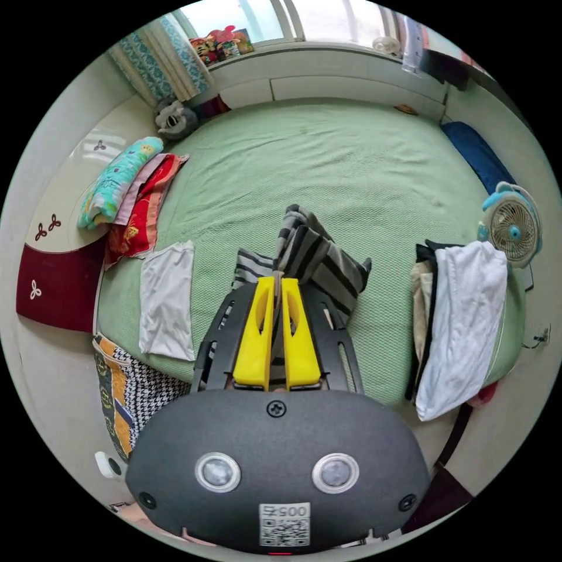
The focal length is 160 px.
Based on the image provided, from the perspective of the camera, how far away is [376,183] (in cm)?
48.4

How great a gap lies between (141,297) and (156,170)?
2.439 ft

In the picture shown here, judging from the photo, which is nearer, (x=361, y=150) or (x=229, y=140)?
(x=361, y=150)

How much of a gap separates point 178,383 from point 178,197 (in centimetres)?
104.8

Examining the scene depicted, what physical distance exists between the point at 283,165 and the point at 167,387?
4.208 ft

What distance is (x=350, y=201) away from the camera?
483 millimetres

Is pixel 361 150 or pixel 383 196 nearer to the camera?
pixel 383 196

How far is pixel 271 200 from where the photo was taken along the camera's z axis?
540 millimetres

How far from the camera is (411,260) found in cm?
40.0

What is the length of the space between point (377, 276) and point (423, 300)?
14.5 cm

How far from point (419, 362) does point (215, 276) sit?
25.07 inches

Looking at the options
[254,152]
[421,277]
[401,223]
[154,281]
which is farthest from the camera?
[254,152]

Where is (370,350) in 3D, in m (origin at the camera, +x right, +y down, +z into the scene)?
(0.237, 0.182, 0.382)

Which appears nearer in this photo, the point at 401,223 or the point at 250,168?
the point at 401,223

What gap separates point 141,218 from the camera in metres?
0.595

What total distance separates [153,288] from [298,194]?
66.9 cm

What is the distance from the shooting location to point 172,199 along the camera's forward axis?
683 mm

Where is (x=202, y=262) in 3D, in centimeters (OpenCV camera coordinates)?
(-28.0, -7.2, 52.9)

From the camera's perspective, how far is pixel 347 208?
0.480 m

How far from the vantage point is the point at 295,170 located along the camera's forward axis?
1.851ft

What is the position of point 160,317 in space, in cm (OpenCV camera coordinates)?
(-45.8, 12.6, 50.4)

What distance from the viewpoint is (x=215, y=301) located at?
49.3 cm

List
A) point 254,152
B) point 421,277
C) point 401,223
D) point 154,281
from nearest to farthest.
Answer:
point 421,277 < point 401,223 < point 154,281 < point 254,152
